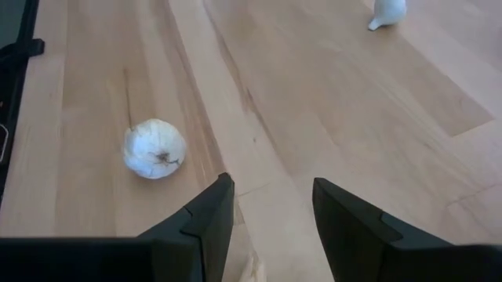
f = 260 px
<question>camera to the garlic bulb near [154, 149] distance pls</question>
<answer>About 18.4 cm.</answer>
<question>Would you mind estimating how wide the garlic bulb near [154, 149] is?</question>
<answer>About 4.5 cm.</answer>
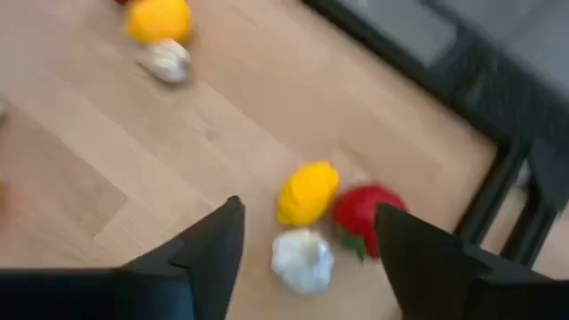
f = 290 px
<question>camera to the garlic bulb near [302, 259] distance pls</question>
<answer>About 23.9 cm.</answer>
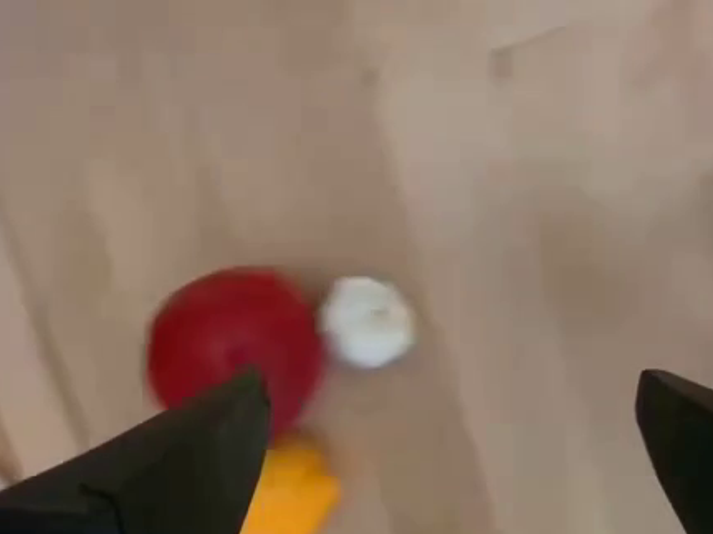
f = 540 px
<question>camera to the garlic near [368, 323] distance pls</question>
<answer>About 20.0 cm.</answer>
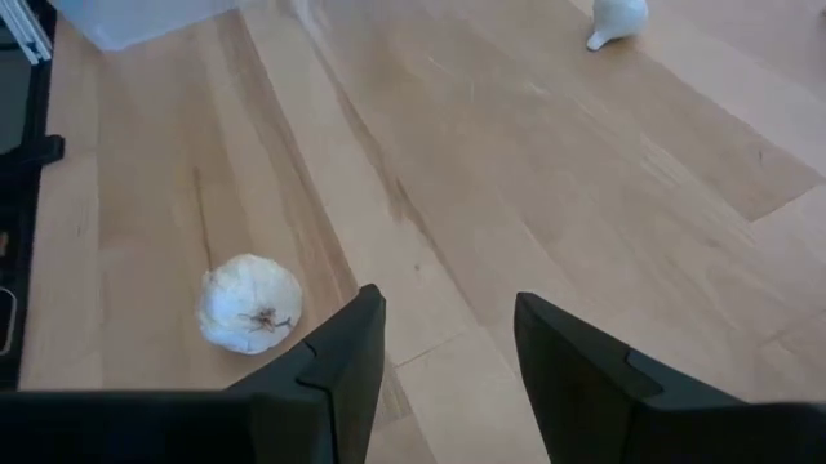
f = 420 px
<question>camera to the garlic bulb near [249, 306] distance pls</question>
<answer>About 18.1 cm.</answer>
